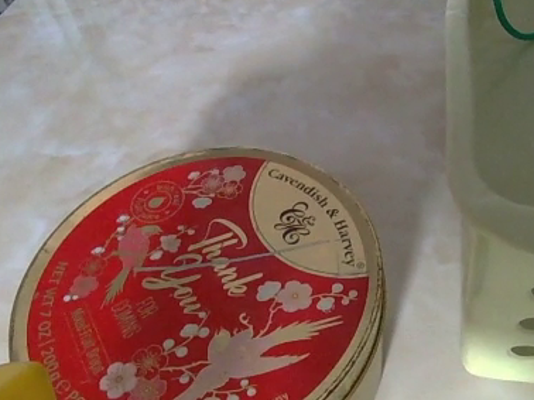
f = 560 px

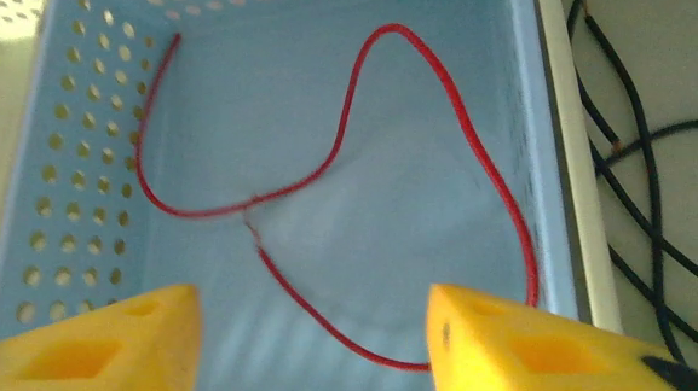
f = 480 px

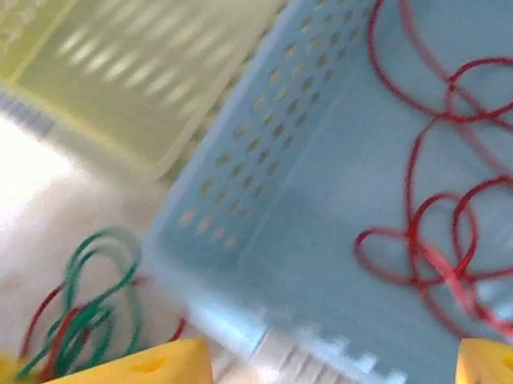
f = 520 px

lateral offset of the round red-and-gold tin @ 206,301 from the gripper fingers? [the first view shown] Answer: 31 millimeters to the left
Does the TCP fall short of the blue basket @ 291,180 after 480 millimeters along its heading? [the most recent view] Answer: No
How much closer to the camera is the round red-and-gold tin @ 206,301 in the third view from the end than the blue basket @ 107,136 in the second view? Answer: 107 millimeters
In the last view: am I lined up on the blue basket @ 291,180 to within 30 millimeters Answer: No
